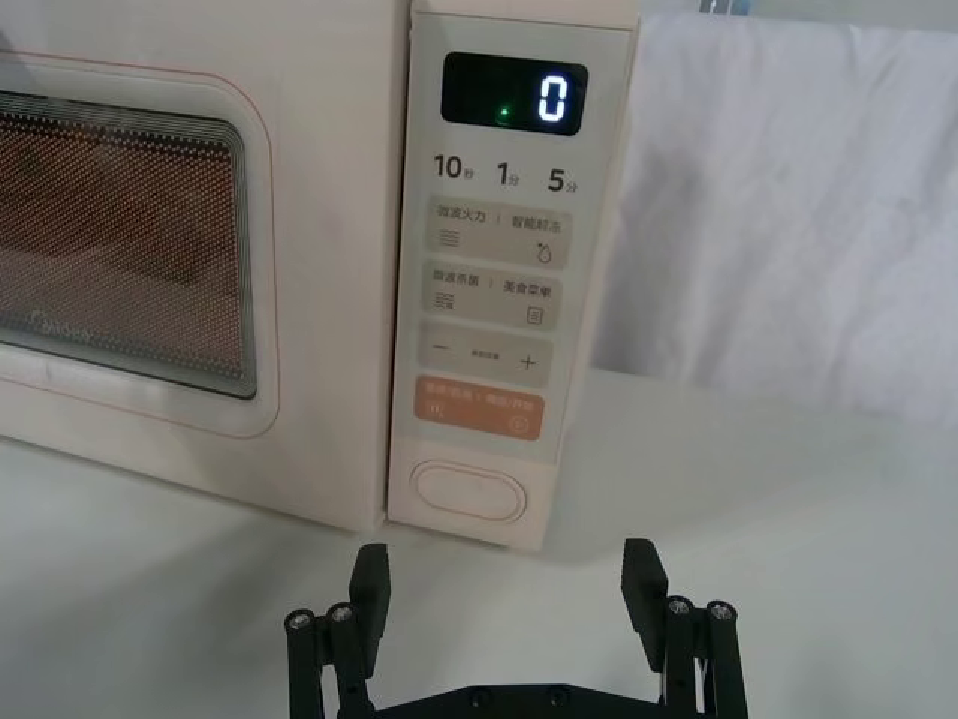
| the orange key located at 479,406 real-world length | 59 millimeters. |
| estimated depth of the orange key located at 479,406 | 266 millimeters. |
